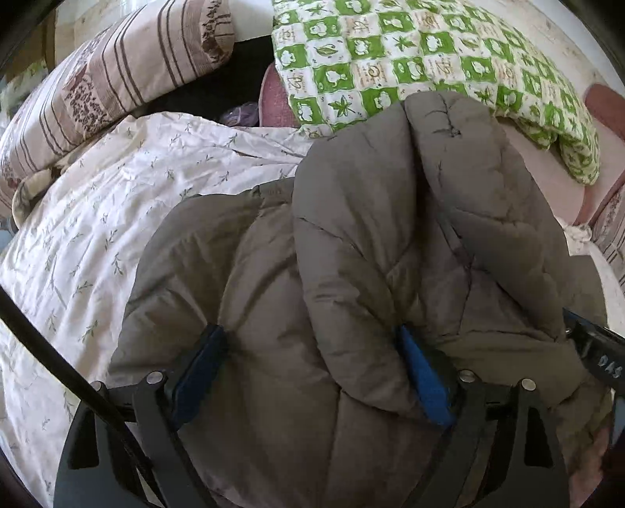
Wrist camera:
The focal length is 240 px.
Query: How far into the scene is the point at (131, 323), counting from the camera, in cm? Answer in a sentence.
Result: Looking through the camera, the point at (131, 323) is about 9.3cm away.
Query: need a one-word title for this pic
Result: Bedding
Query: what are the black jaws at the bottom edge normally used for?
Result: gripping and picking things up
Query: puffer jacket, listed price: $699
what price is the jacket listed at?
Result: It's listed at $699.
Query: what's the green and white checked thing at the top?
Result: It looks like a pillow or cushion with a printed cover.
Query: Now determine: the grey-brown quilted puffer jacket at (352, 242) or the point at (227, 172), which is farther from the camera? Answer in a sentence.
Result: Of the grey-brown quilted puffer jacket at (352, 242) and the point at (227, 172), the one farther from the camera is the point at (227, 172).
